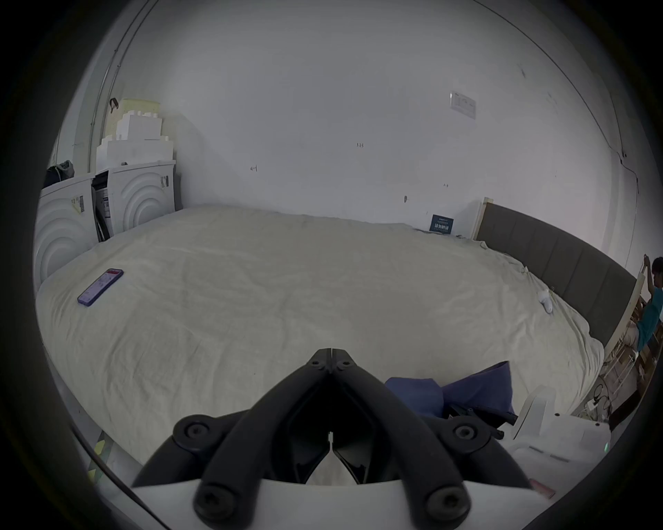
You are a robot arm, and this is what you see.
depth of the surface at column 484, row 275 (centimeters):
60
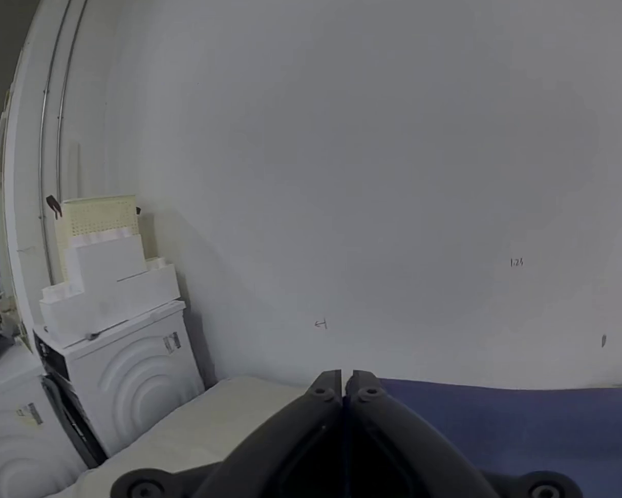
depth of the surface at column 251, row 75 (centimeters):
97
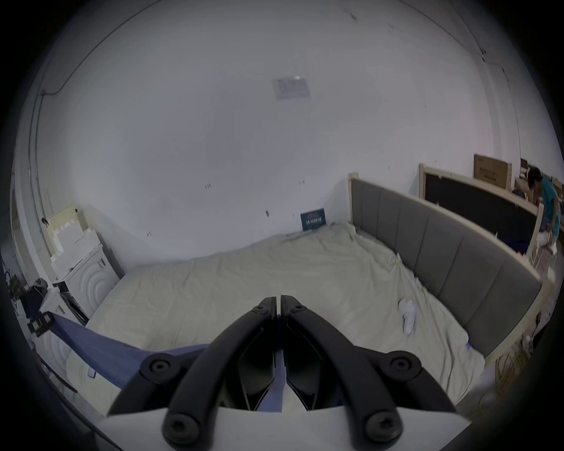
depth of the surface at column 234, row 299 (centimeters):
69
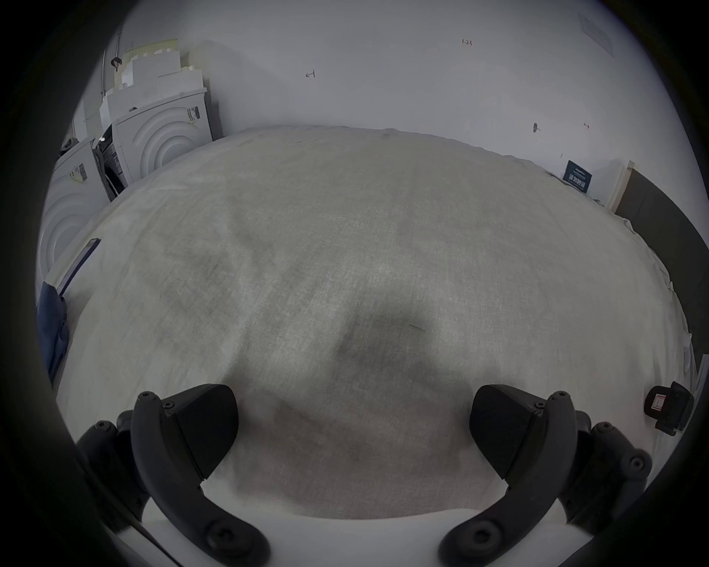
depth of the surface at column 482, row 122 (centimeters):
57
